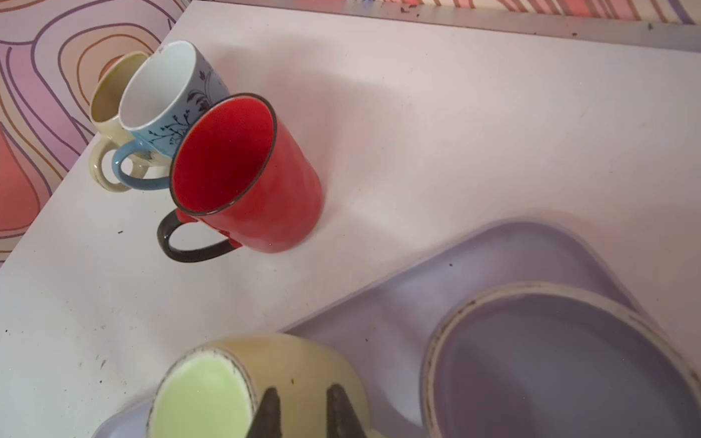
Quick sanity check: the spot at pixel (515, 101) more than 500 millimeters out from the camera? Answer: no
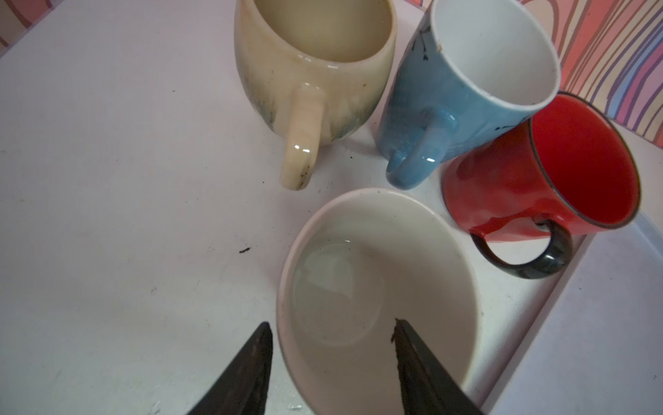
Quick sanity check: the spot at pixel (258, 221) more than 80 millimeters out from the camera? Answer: yes
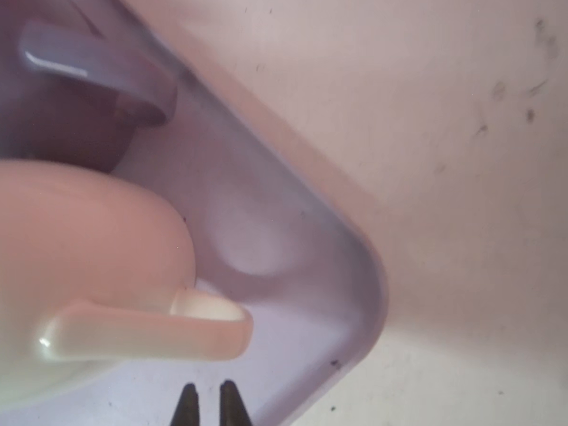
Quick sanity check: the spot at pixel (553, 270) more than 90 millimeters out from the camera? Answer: yes
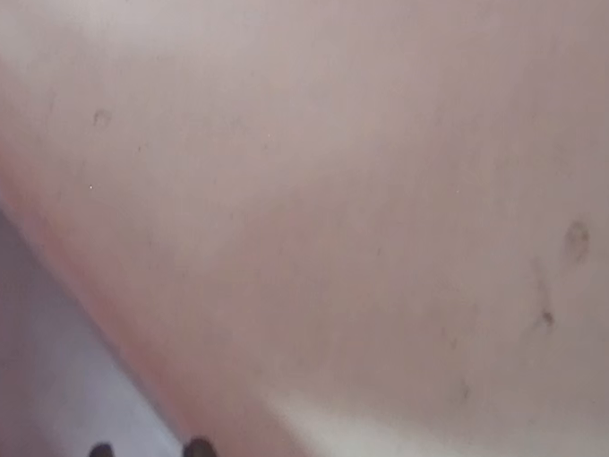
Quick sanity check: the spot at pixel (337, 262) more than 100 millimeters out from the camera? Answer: yes
